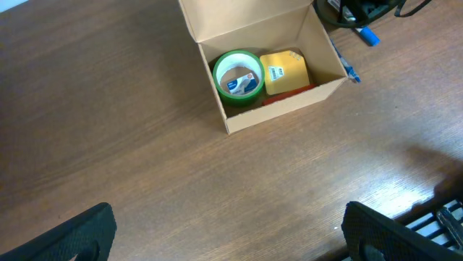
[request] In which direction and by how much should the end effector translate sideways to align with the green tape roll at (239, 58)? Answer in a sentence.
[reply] Measured left/right from the fingertips, the green tape roll at (239, 58) sits 12mm right.
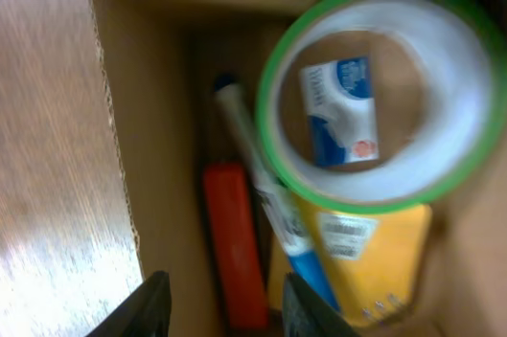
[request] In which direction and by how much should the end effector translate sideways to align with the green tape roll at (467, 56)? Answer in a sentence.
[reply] Measured left/right from the fingertips, the green tape roll at (467, 56) sits 90mm right.
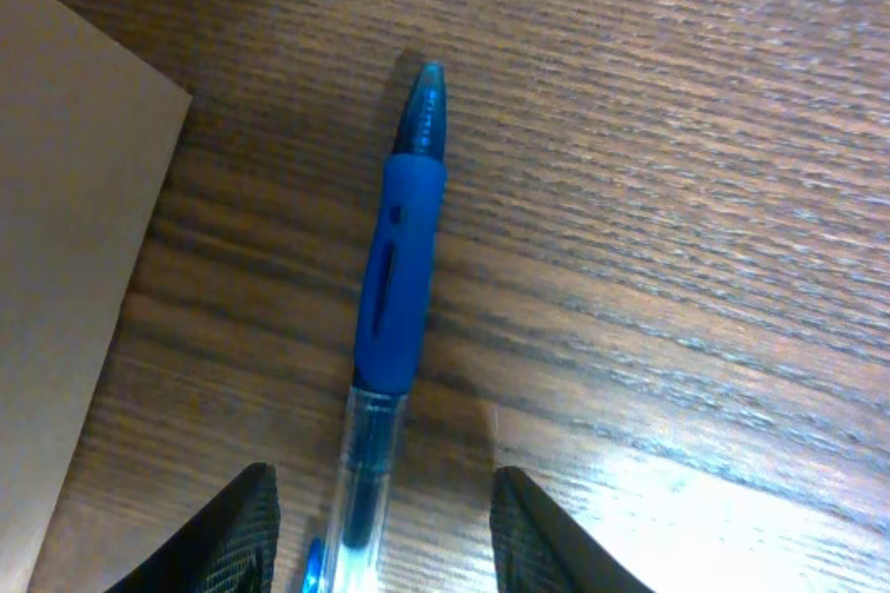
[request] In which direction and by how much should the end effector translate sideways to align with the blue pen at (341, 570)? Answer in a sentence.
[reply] Measured left/right from the fingertips, the blue pen at (341, 570) sits 8mm left.
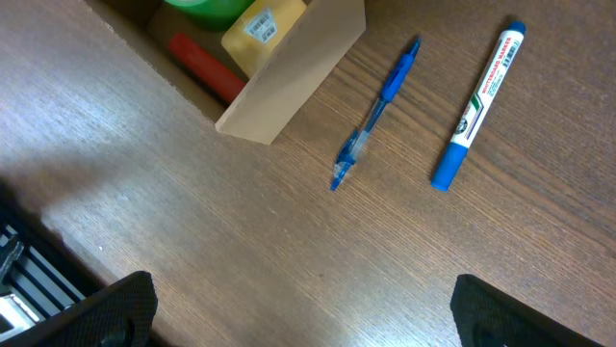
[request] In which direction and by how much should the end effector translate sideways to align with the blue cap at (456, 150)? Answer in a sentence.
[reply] Measured left/right from the fingertips, the blue cap at (456, 150) sits 118mm right.
